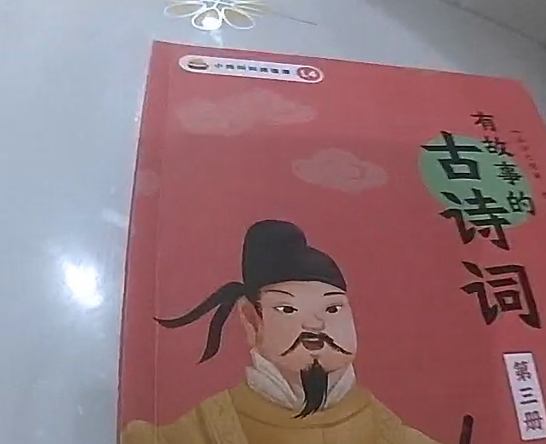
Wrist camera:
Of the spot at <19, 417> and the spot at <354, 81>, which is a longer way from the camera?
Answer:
That would be the spot at <354, 81>.
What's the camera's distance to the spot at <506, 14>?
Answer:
Somewhere near 0.428 metres.
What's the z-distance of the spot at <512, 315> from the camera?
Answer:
Depth: 0.149 metres.
